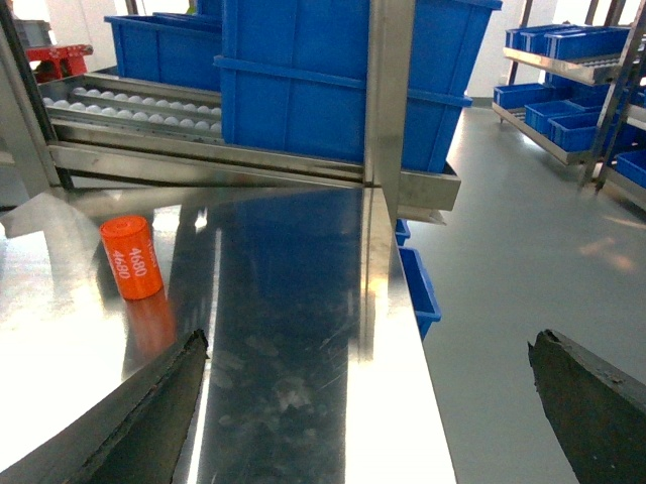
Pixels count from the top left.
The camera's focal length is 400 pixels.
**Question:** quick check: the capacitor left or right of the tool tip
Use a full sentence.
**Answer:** Relative to my fingers, the capacitor is on my left.

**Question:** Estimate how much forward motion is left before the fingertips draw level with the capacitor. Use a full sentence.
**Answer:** Only counting the approach direction, the capacitor is forward of the fingertip plane by 0.279 meters.

